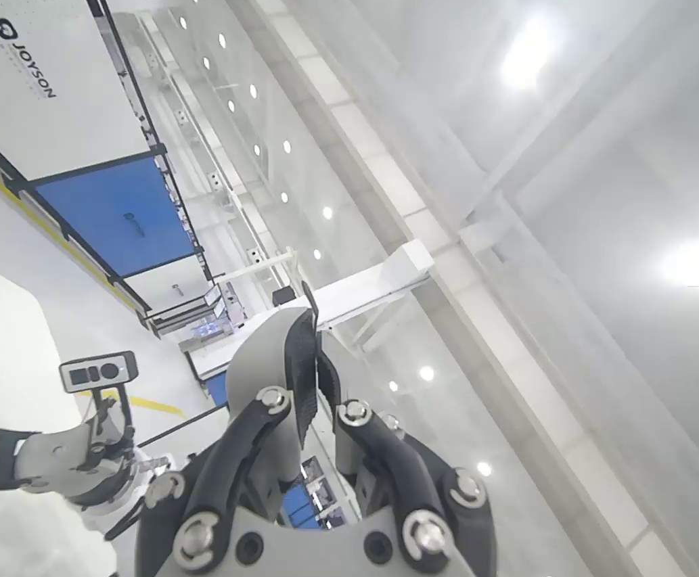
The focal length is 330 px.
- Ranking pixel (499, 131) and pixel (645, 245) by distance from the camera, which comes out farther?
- Looking at pixel (499, 131) and pixel (645, 245), the one further back is pixel (499, 131).
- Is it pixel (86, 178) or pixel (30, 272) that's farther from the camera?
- Looking at pixel (86, 178) and pixel (30, 272), the one further back is pixel (86, 178).
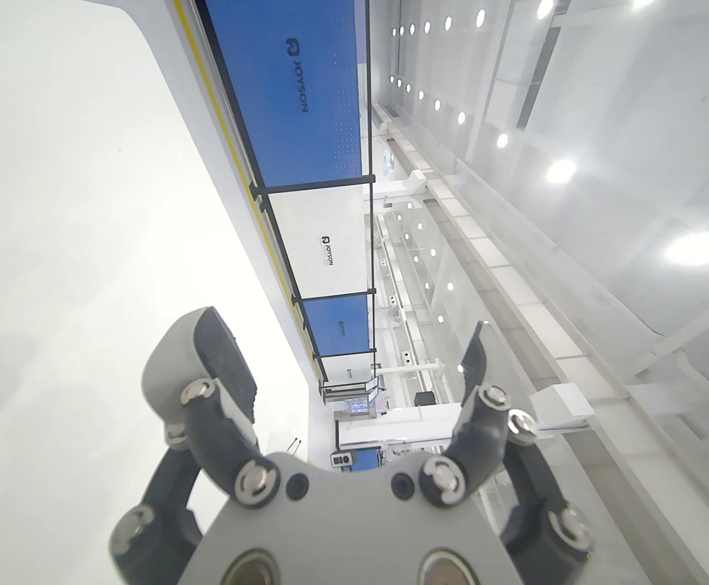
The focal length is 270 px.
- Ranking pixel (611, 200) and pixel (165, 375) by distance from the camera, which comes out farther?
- Looking at pixel (611, 200) and pixel (165, 375), the one further back is pixel (611, 200).
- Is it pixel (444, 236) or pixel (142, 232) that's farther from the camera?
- Looking at pixel (444, 236) and pixel (142, 232), the one further back is pixel (444, 236).
